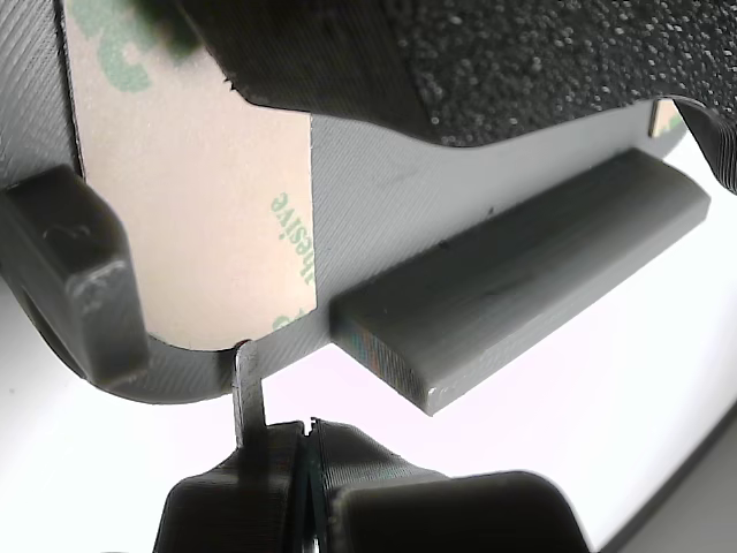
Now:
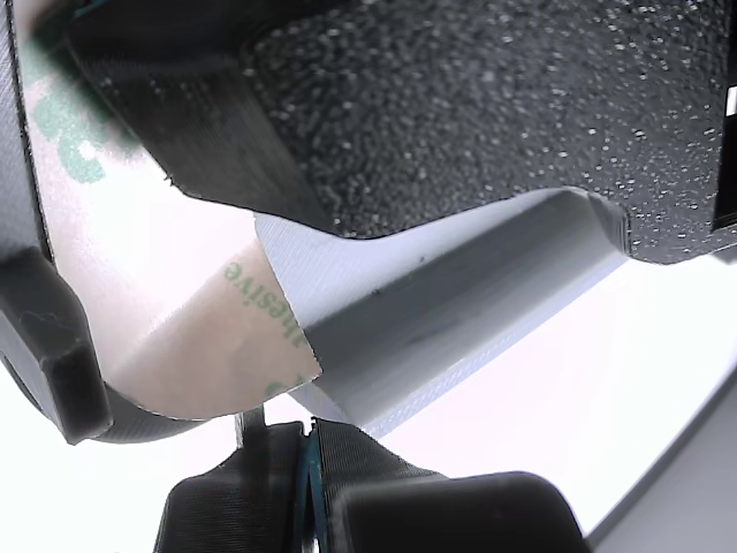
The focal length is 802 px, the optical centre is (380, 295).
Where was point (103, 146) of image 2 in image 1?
[150, 51]
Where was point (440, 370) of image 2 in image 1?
[516, 327]
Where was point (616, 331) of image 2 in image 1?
[660, 314]
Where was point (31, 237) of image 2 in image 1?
[62, 153]
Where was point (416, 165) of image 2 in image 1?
[531, 53]
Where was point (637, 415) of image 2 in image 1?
[676, 403]
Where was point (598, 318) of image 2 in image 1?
[643, 300]
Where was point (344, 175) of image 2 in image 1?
[450, 60]
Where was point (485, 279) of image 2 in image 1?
[558, 233]
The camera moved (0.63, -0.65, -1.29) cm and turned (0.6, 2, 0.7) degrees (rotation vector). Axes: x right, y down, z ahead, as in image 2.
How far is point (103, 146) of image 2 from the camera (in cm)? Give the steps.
In image 1: (150, 51)
Lens distortion: too large to triangulate
Depth ≈ 8.7 cm
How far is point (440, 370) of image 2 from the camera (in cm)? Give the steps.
In image 1: (516, 327)
Lens distortion: small
With the camera's turn undone = (516, 327) rotated by (-0.6, -2, -0.7) degrees = (488, 334)
Shift in x = 488 - 440 = 48 px
Pixels from centre = 488 - 380 = 108 px
Depth = (focal length · move right - pixels from centre · move ahead) / shift = (802 · 0.63 - 108 · (-1.29)) / 48 = (505.26 - (-139.32)) / 48 = 644.58 / 48 = 13.4 cm
